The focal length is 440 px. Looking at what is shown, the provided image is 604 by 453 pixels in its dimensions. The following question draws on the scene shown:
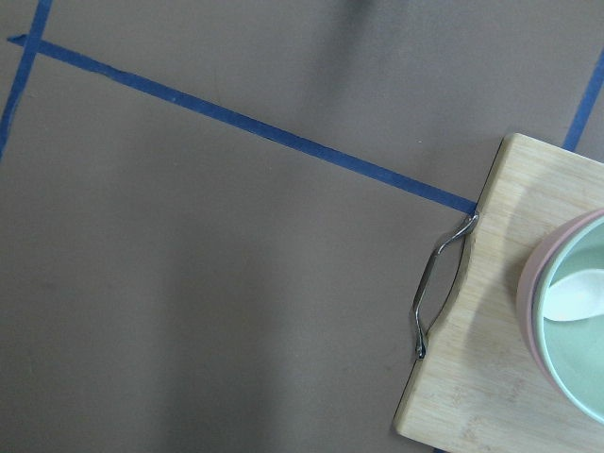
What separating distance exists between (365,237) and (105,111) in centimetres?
21.7

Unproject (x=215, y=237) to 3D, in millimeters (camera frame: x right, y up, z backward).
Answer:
(-67, -9, -332)

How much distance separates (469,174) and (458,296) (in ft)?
0.300

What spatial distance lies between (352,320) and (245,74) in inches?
7.95

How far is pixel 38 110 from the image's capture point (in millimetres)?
326

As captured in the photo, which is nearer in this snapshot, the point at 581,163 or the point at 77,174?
the point at 581,163

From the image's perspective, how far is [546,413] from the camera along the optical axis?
0.325 meters

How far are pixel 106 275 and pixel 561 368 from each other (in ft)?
1.067

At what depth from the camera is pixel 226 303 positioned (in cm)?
33.6

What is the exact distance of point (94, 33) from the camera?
32.2 cm

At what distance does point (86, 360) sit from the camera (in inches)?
13.40

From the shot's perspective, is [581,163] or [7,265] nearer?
[581,163]

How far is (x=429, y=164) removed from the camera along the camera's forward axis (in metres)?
0.325

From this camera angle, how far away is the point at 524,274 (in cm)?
28.4

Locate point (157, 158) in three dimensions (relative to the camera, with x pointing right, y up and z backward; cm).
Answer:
(-11.0, 5.0, -32.8)

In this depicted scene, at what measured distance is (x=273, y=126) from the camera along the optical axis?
325 millimetres

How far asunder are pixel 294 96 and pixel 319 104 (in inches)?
0.75

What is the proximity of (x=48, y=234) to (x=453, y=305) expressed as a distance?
0.310 meters

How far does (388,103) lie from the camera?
1.059 ft

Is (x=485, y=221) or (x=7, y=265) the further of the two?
(x=7, y=265)

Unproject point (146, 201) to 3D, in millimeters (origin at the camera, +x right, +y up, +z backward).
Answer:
(-118, 18, -330)
